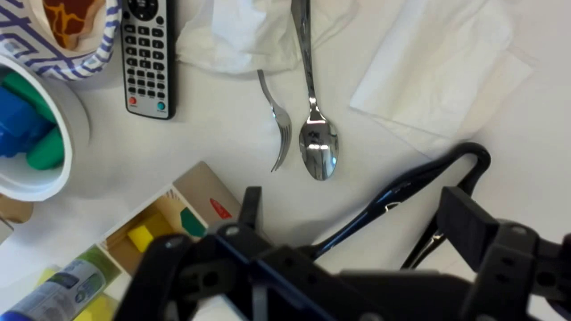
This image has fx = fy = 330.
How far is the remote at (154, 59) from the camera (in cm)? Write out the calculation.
True size ≈ 5.0 cm
Opposite edges: (123, 59), (174, 59)
Size in the image = 174 − 123 = 51 px
Distance = focal length × true size / size in the image = 330 × 5.0 / 51 = 32.4 cm
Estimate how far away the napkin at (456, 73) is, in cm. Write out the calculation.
True size ≈ 11.2 cm
Opposite edges: (389, 30), (501, 102)
Size in the image = √((501 − 389)² + (102 − 30)²) = 133 px
Distance = focal length × true size / size in the image = 330 × 11.2 / 133 = 27.8 cm
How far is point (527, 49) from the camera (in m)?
0.257
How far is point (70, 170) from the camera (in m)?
0.320
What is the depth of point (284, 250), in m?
0.092
